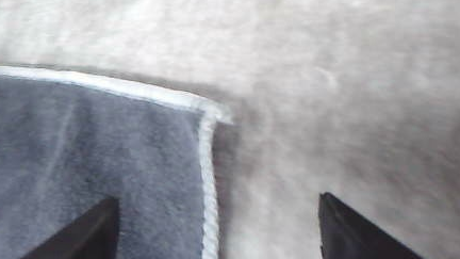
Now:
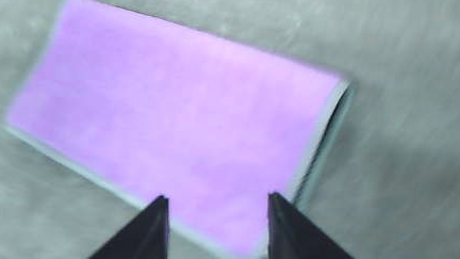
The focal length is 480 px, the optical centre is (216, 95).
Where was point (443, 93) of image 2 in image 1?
out of view
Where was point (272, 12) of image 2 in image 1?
out of view
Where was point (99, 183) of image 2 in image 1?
out of view
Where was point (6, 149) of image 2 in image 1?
out of view
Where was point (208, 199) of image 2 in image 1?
out of view
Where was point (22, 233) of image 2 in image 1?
out of view
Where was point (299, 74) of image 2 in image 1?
out of view
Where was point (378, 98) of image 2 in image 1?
out of view
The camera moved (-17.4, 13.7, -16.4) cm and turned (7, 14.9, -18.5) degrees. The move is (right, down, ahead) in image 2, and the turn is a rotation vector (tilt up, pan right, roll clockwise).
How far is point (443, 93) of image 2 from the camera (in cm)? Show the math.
Match in image 1: out of view, so can't triangulate
Depth ~ 27.1 cm
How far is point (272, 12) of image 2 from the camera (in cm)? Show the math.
Match in image 1: out of view, so can't triangulate
Depth ~ 33.4 cm
